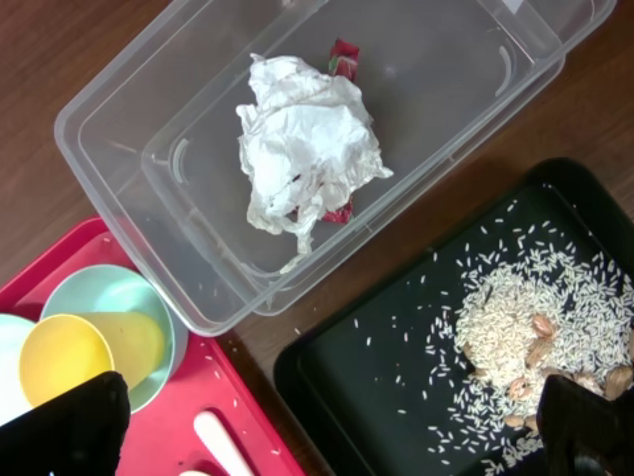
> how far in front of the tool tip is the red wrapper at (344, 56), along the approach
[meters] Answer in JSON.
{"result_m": 0.277}
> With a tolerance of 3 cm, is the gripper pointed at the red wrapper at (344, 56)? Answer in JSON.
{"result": false}
